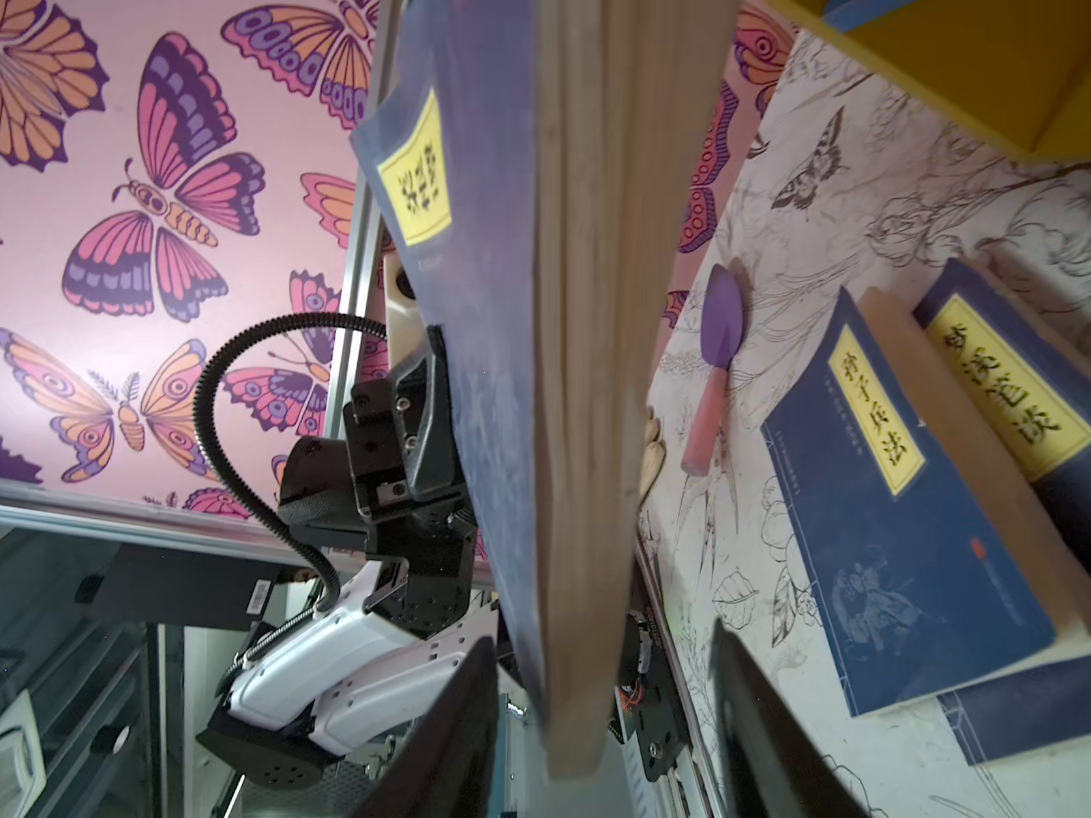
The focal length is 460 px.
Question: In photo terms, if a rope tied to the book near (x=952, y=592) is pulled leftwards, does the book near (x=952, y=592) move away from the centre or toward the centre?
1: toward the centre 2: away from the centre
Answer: 1

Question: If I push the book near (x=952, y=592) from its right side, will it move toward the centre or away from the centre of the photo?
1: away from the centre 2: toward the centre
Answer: 2

